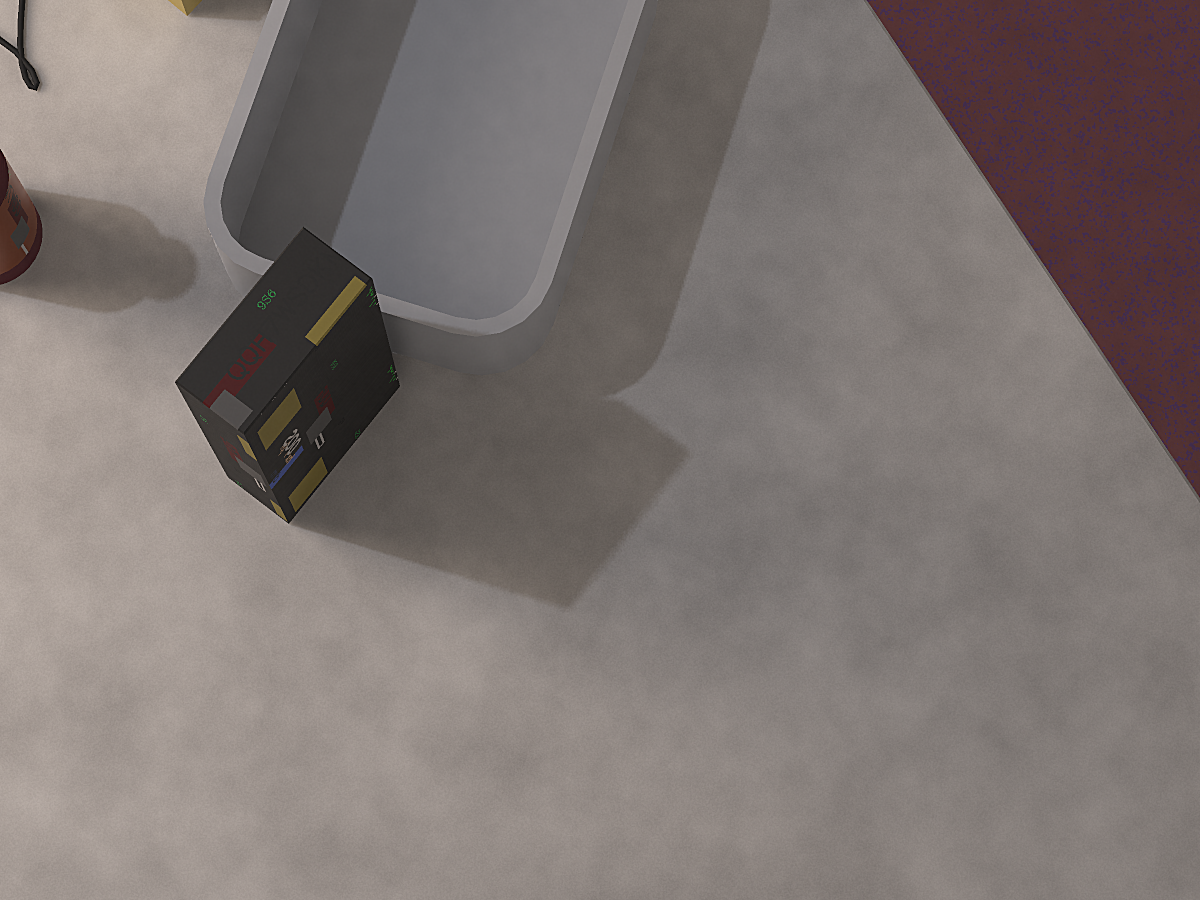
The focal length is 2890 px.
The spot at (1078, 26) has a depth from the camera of 2.44 m.
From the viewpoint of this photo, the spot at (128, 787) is 1.36 m away.
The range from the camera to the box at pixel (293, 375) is 1.22 m.
